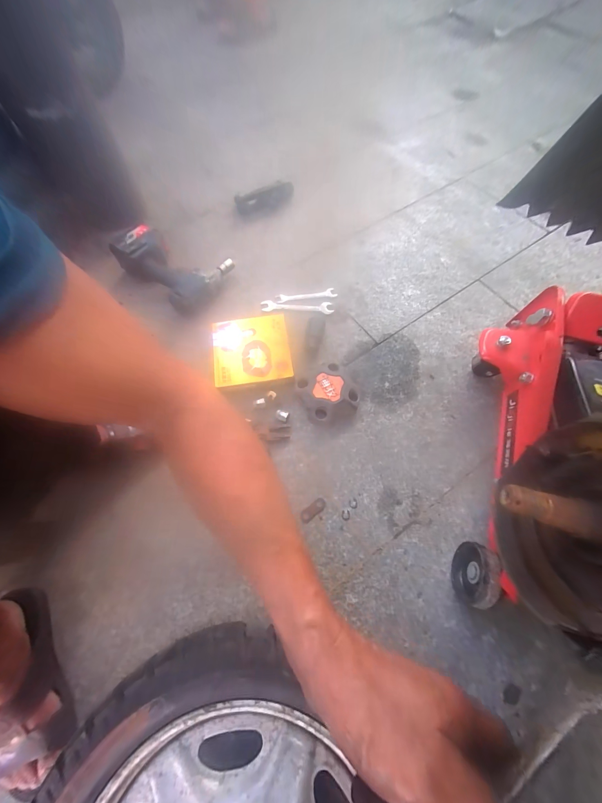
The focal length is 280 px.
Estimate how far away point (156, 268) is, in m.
0.63
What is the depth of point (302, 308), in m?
0.65
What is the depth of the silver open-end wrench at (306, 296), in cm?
66.6
